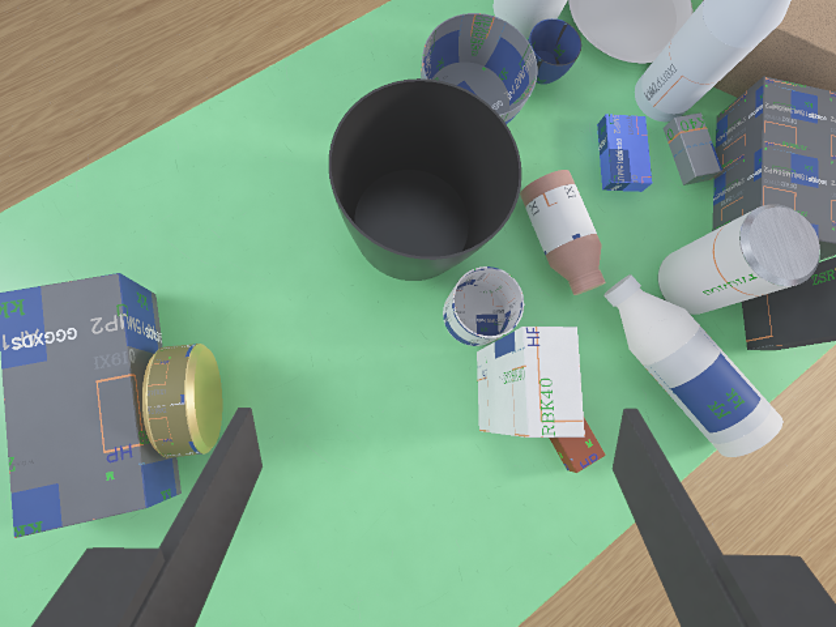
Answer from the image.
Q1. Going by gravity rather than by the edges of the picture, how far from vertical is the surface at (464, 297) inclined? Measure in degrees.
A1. 89°.

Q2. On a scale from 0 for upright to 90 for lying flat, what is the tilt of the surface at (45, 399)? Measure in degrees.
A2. 90°.

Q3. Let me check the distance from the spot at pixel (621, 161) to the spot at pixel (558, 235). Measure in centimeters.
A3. 11.9 cm.

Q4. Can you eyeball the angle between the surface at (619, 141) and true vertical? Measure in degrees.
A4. 90°.

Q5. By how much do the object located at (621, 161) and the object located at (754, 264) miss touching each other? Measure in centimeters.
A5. 6.9 cm.

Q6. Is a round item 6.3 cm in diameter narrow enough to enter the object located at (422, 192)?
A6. Yes.

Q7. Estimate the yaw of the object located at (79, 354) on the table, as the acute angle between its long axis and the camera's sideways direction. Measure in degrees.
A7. 78°.

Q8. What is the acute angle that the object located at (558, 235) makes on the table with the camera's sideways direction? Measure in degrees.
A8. 70°.

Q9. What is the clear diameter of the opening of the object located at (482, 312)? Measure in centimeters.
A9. 5.8 cm.

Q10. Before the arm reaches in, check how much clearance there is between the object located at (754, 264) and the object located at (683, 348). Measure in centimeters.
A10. 1.3 cm.

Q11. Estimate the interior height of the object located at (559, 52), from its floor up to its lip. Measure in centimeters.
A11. 3.7 cm.

